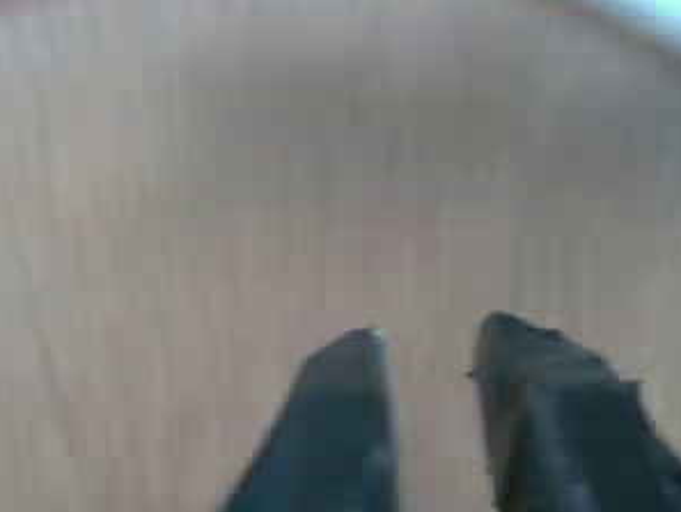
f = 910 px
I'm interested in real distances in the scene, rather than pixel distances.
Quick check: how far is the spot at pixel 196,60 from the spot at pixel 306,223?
~5.8 centimetres
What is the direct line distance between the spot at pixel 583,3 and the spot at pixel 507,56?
~5.2 centimetres
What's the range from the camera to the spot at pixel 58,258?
~16.1 centimetres
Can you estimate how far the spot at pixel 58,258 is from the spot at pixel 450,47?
~13.0 centimetres
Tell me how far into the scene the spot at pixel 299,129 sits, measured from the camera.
~20.4 centimetres
